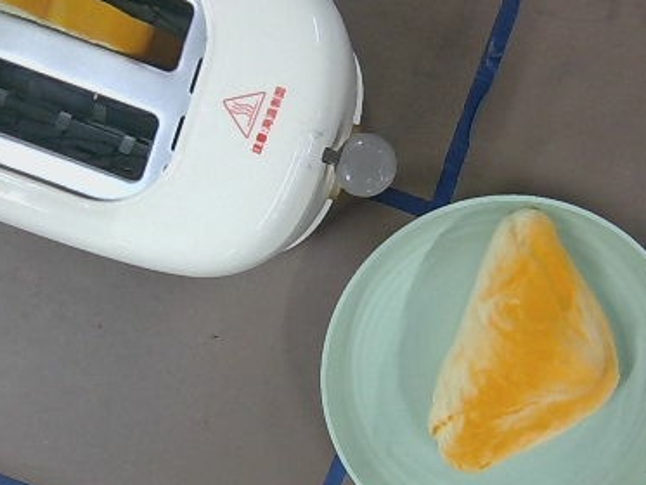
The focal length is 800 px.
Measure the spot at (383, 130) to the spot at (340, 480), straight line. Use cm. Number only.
20.0
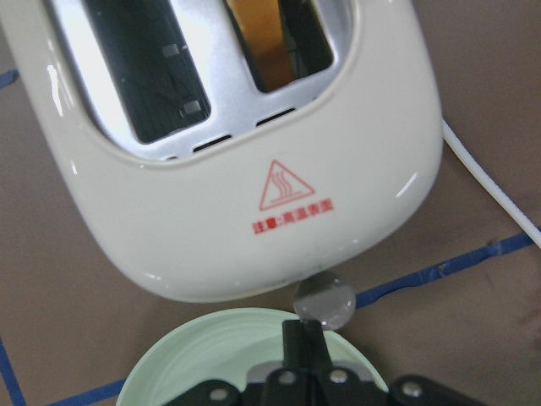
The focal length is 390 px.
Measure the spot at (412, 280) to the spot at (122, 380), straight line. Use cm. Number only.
22.0
